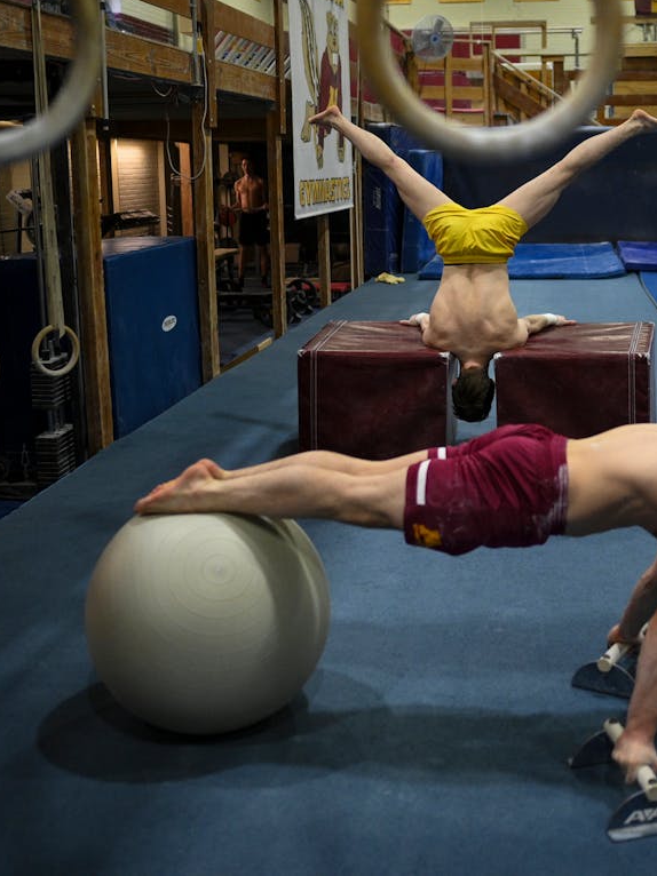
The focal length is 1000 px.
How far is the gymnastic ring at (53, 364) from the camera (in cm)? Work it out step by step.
Edges: (54, 324), (54, 379)
Real size ~ 21.8 cm
Size in pixels = 379 - 324 = 55 px
Depth = focal length * real size / size in pixels = 1000 * 21.8 / 55 = 396.4 cm
